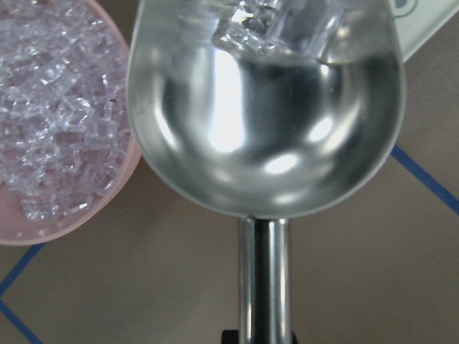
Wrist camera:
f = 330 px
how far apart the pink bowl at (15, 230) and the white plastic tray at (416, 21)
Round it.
Looks like 38 cm.
